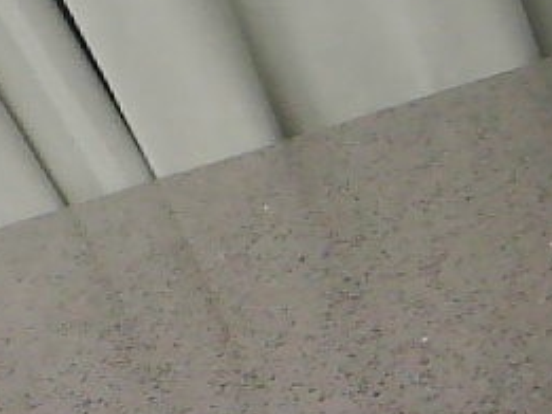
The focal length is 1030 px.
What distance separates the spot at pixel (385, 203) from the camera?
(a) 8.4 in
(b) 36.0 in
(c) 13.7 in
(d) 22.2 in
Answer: (d) 22.2 in
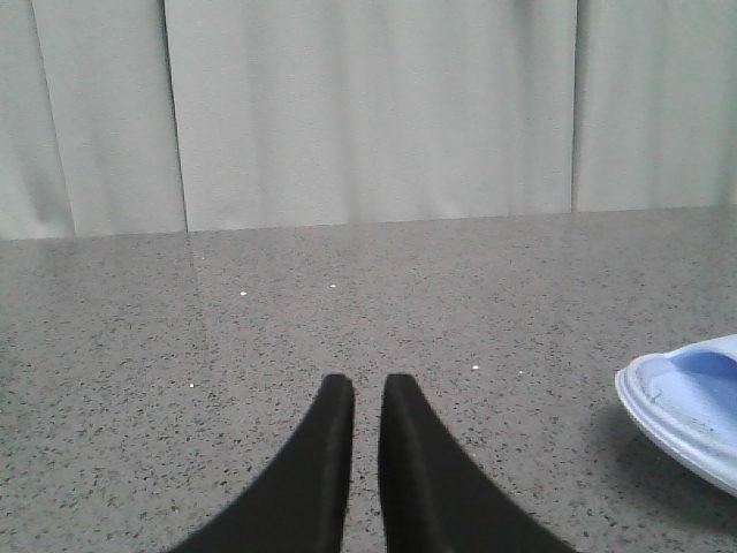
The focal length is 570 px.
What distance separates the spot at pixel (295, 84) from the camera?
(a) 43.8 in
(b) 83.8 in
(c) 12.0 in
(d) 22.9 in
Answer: (d) 22.9 in
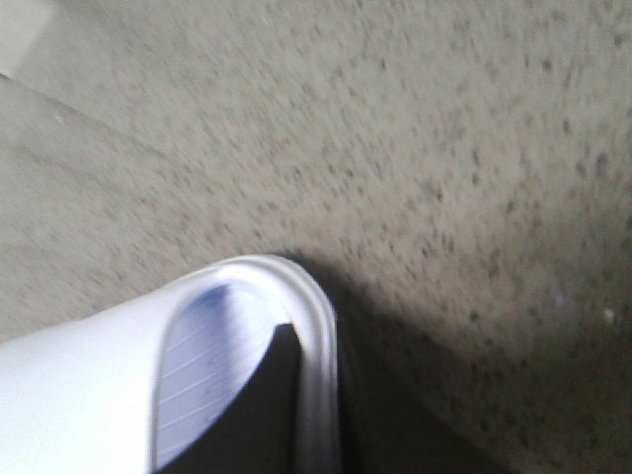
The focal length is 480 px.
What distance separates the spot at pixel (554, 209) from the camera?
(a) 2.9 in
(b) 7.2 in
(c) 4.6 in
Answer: (c) 4.6 in
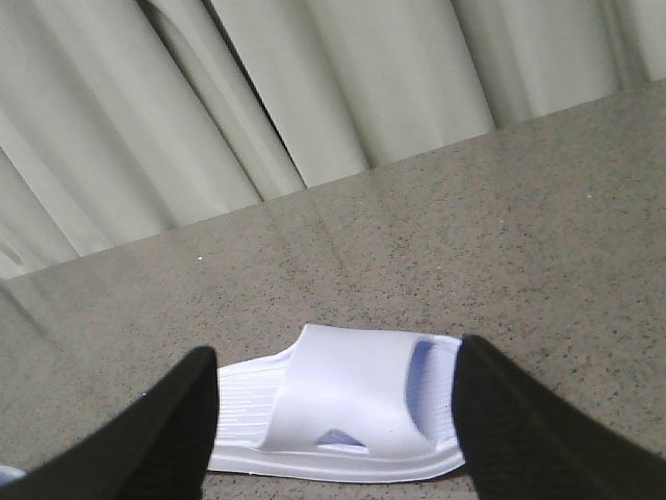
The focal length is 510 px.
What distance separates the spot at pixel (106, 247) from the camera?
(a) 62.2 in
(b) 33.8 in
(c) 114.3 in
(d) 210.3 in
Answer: (b) 33.8 in
